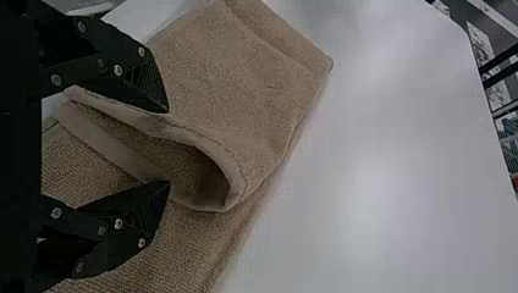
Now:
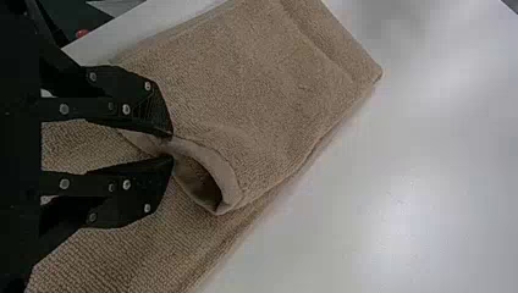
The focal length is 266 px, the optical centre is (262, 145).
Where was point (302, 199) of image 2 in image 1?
[291, 177]
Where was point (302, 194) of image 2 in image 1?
[290, 172]
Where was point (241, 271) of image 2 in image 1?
[255, 250]
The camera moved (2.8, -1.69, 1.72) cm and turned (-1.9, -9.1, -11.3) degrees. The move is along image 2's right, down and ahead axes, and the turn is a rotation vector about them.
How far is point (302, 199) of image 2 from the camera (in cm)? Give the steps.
Same point in image 1: (291, 177)
Lens distortion: small
Without the rotation = (291, 177) rotated by (1.9, 9.1, 11.3) degrees = (328, 178)
Shift in x = 328 - 302 = 26 px
Pixels from centre = 328 - 262 = 66 px
Depth = (focal length × move right - pixels from centre × move ahead) / shift = (266 × 2.8 - 66 × 1.72) / 26 = (744.8 - 113.52) / 26 = 631.28 / 26 = 24.3 cm
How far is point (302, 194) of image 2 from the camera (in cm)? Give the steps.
Same point in image 1: (290, 172)
Lens distortion: small
Without the rotation = (290, 172) rotated by (1.9, 9.1, 11.3) degrees = (328, 173)
Shift in x = 328 - 302 = 26 px
Pixels from centre = 328 - 262 = 66 px
Depth = (focal length × move right - pixels from centre × move ahead) / shift = (266 × 2.8 - 66 × 1.72) / 26 = (744.8 - 113.52) / 26 = 631.28 / 26 = 24.3 cm
